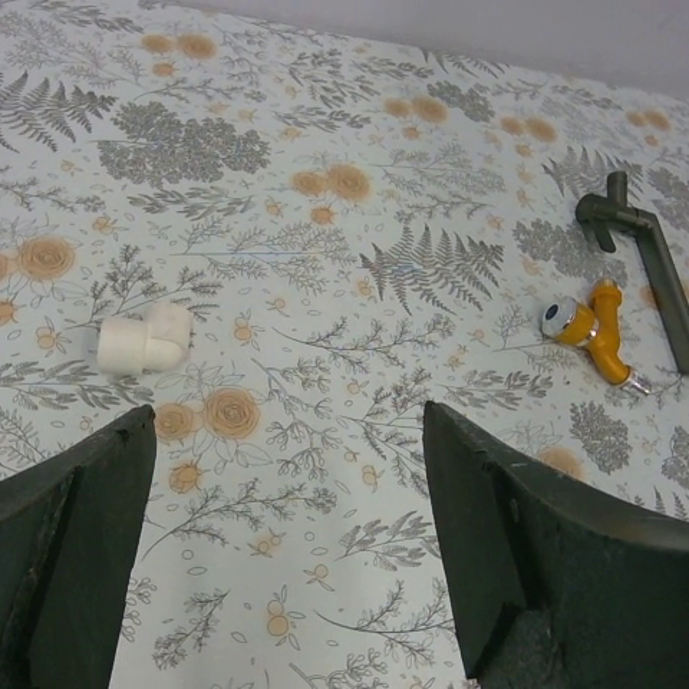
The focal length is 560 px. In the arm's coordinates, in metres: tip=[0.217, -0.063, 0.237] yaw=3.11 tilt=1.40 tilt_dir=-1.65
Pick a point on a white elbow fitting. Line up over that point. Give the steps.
White elbow fitting: pixel (152, 343)
Spot straight below the gripper: (201, 563)
Error right in the image ≈ -0.046 m
Error up in the image ≈ 0.130 m
Image right, in the arm's axes = (cos(yaw), sin(yaw)) = (cos(3.11), sin(3.11)) = (-1.000, 0.032)
Image up, in the arm's axes = (-sin(yaw), cos(yaw)) = (-0.032, -1.000)
Move = error right × image right + error up × image up = -0.046 × (-1.000, 0.032) + 0.130 × (-0.032, -1.000) = (0.042, -0.131) m
Target = tip + move = (0.217, -0.063) + (0.042, -0.131) = (0.259, -0.194) m
Length of the move = √(0.042² + (-0.131)²) = 0.138 m
Already lined up (within 0.02 m)? 0.138 ≥ 0.02, so no
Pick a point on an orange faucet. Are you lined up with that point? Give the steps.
Orange faucet: pixel (573, 323)
Spot straight below the gripper: (201, 563)
Error right in the image ≈ 0.293 m
Error up in the image ≈ 0.196 m
Image right, in the arm's axes = (cos(yaw), sin(yaw)) = (cos(3.11), sin(3.11)) = (-1.000, 0.032)
Image up, in the arm's axes = (-sin(yaw), cos(yaw)) = (-0.032, -1.000)
Move = error right × image right + error up × image up = 0.293 × (-1.000, 0.032) + 0.196 × (-0.032, -1.000) = (-0.299, -0.187) m
Target = tip + move = (0.217, -0.063) + (-0.299, -0.187) = (-0.082, -0.250) m
Length of the move = √((-0.299)² + (-0.187)²) = 0.353 m
Lined up (within 0.02 m)? 0.353 ≥ 0.02, so no
